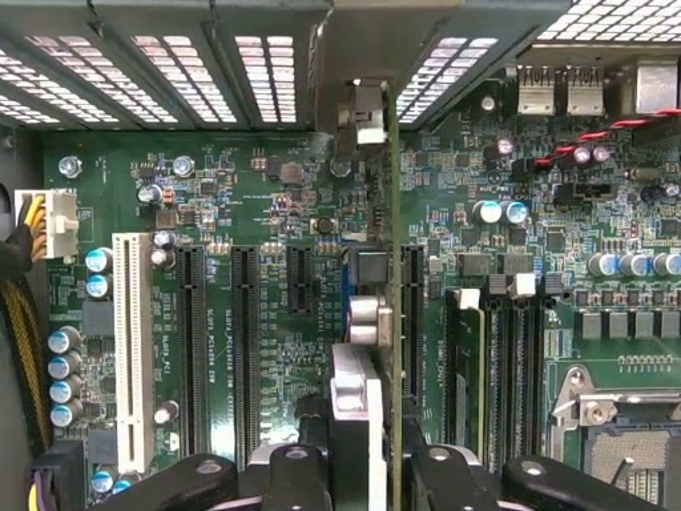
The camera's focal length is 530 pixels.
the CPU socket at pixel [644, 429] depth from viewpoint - 8.2 inches
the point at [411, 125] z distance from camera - 7.4 inches
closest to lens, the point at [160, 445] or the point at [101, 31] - the point at [101, 31]
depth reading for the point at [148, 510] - 3.3 inches
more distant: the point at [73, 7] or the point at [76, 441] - the point at [76, 441]
